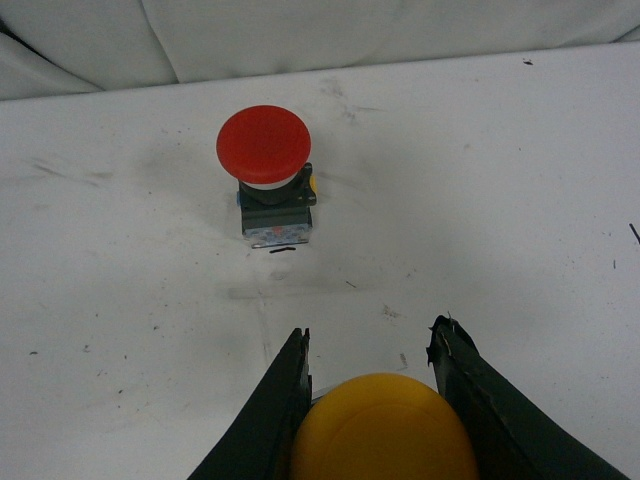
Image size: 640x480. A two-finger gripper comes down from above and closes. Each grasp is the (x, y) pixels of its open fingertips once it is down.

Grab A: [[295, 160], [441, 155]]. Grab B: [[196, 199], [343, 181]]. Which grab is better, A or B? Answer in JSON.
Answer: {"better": "B", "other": "finger_hits_object"}

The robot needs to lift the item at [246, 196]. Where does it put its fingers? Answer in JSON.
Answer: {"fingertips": [[204, 188], [332, 170]]}

